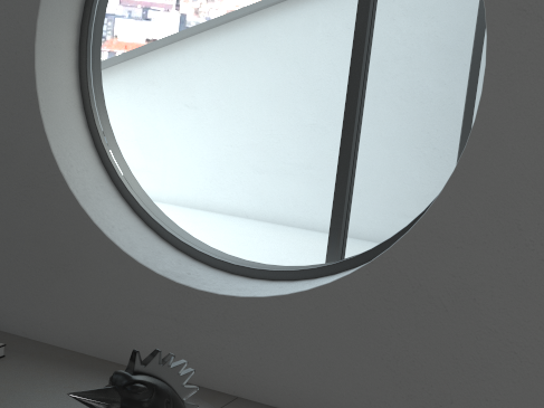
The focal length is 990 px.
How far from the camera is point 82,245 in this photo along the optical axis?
10.6 feet

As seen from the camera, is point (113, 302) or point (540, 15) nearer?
point (540, 15)

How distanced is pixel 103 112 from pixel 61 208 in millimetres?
17686

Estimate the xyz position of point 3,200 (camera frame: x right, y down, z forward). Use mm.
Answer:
(-921, -11, 3336)

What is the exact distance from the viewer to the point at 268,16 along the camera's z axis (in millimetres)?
23212

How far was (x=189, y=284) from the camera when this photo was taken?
10.2 ft

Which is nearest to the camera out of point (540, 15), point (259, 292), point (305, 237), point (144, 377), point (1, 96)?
point (144, 377)

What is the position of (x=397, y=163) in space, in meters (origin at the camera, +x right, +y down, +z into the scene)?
(4.93, -1.61, 40.01)

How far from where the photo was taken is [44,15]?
10.7ft

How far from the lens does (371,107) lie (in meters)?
40.1

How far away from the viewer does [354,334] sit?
289 centimetres

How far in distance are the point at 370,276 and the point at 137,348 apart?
2.69ft

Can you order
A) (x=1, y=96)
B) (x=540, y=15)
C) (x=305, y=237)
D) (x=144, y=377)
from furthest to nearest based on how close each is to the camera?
(x=305, y=237), (x=1, y=96), (x=540, y=15), (x=144, y=377)

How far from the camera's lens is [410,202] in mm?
39913

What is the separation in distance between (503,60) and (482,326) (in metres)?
0.71

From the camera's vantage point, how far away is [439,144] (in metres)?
39.7

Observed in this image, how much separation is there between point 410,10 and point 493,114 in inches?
1491

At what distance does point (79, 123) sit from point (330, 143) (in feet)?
65.6

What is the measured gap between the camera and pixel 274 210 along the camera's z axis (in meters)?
23.4

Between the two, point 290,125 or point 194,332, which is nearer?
point 194,332

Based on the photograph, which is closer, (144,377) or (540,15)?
(144,377)

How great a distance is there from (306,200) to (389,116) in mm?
17398

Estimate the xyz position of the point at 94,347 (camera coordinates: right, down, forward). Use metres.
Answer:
(-0.59, 0.47, 3.24)
